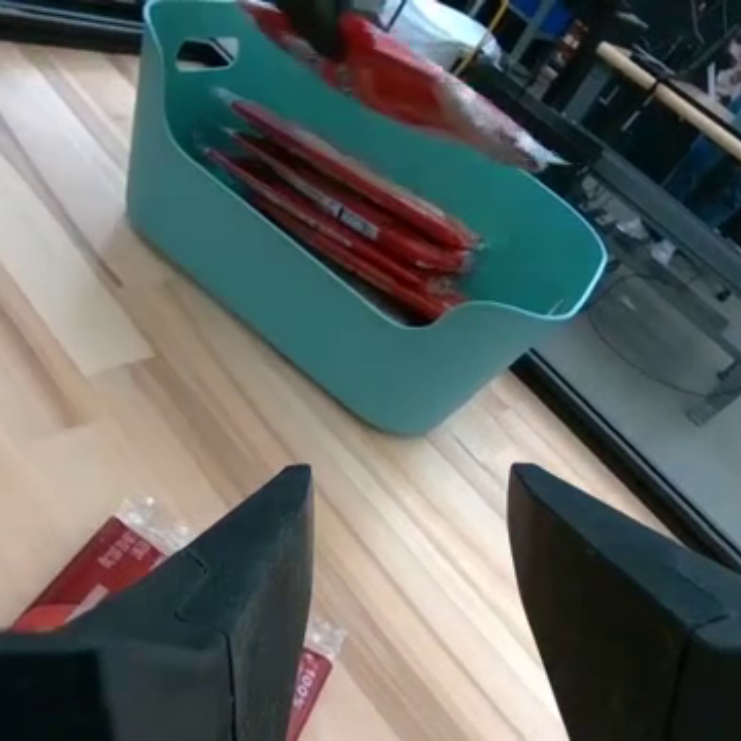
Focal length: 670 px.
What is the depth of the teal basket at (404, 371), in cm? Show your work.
Actual size ≈ 24.1 cm
Opposite edges: (137, 118), (532, 347)
Size in pixels = √((532 − 137)² + (347 − 118)²) = 457 px
Depth = focal length × actual size / size in pixels = 670 × 24.1 / 457 = 35.3 cm
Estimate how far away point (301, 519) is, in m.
0.090
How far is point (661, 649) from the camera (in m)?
0.064
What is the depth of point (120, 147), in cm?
46.1
